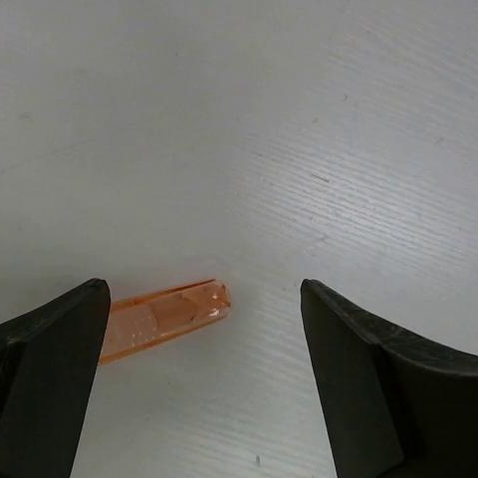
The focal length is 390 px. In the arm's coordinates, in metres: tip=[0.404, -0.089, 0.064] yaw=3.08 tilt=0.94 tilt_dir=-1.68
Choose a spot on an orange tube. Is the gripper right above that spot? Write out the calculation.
Orange tube: pixel (146, 321)
Going straight down, the gripper lands at: (201, 282)
Offset right in the image ≈ -0.026 m
Offset up in the image ≈ -0.018 m
Image right, in the arm's axes = (cos(yaw), sin(yaw)) = (cos(3.08), sin(3.08)) = (-0.998, 0.062)
Image up, in the arm's axes = (-sin(yaw), cos(yaw)) = (-0.062, -0.998)
Move = offset right × image right + offset up × image up = -0.026 × (-0.998, 0.062) + (-0.018) × (-0.062, -0.998) = (0.027, 0.016) m
Target = tip + move = (0.404, -0.089) + (0.027, 0.016) = (0.431, -0.073) m
Length of the move = √(0.027² + 0.016²) = 0.031 m
Lined up (within 0.02 m)? 0.031 ≥ 0.02, so no
